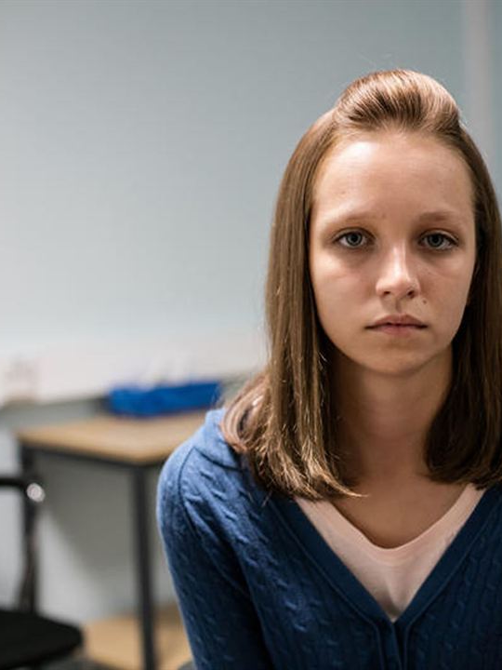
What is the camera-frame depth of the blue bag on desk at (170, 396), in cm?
287.3
